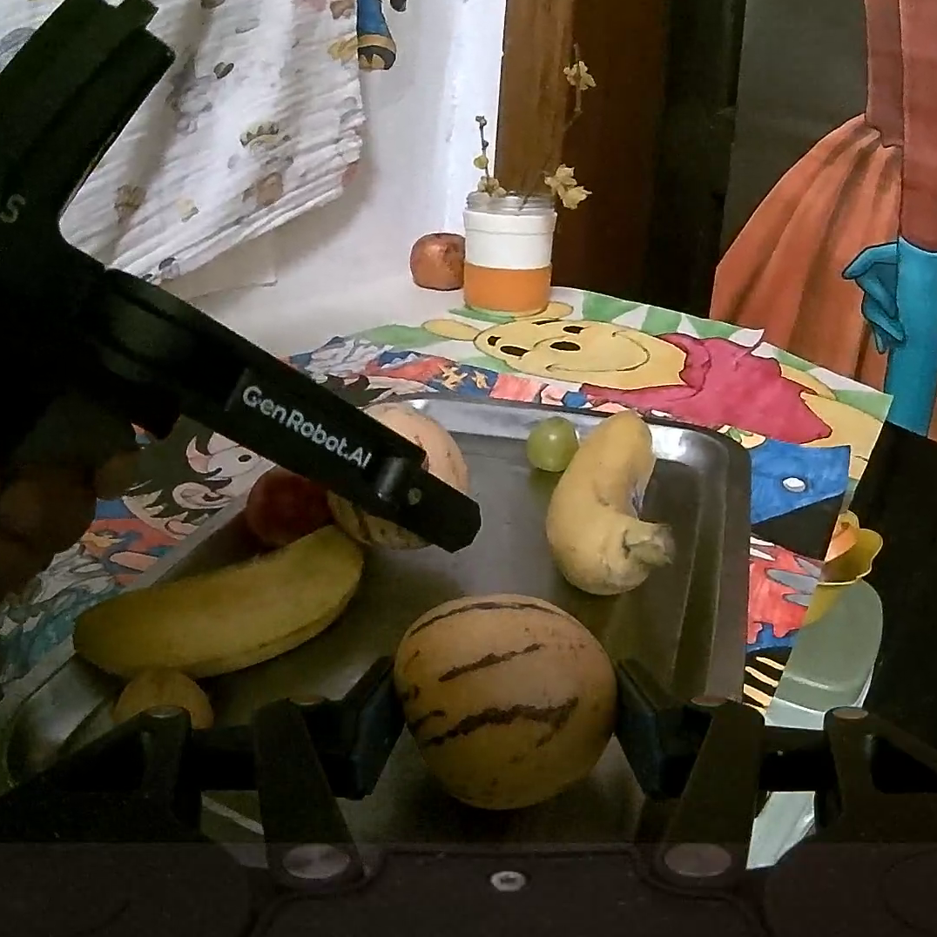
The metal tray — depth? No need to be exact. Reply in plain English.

From the lens, the metal tray is about 21 centimetres away.

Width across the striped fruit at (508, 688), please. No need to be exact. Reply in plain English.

The striped fruit at (508, 688) has a width of 4 centimetres.

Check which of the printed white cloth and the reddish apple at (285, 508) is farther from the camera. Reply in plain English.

Ranking the printed white cloth and the reddish apple at (285, 508) by depth, the farther comes out as the printed white cloth.

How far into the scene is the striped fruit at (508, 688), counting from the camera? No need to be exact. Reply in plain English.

From the lens, the striped fruit at (508, 688) is about 11 centimetres away.

